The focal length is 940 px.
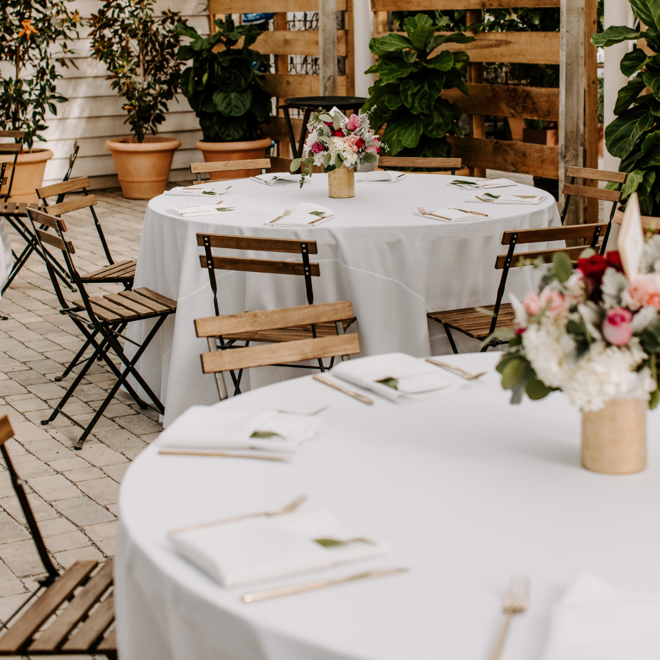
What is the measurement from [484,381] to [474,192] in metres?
2.84

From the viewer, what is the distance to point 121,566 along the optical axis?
5.60 feet

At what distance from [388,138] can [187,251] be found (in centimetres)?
342

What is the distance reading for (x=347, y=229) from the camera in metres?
4.10

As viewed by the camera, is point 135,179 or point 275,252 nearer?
point 275,252

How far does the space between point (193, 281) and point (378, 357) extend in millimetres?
1884

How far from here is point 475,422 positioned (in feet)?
7.00

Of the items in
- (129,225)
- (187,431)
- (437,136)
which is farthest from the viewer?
(129,225)

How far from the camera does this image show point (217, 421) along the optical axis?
211 cm

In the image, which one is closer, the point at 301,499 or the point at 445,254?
the point at 301,499

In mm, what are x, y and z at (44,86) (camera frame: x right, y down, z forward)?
(-2872, -2450, 9438)

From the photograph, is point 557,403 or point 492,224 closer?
point 557,403

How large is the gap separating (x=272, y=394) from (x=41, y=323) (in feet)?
13.4

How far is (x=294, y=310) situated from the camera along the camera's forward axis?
285 cm

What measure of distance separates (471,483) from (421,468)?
4.7 inches

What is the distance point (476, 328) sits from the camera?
13.1ft

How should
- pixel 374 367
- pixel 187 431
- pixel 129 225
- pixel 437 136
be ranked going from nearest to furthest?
pixel 187 431 → pixel 374 367 → pixel 437 136 → pixel 129 225

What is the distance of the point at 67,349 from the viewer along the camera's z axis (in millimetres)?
5520

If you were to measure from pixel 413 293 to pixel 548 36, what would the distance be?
136 inches

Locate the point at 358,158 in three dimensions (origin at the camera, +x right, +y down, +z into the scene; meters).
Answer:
(0.14, -0.87, 4.75)

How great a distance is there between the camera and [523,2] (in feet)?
22.7

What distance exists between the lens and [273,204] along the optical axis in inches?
189

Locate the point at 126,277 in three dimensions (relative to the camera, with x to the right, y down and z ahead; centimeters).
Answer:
(-107, -28, 494)
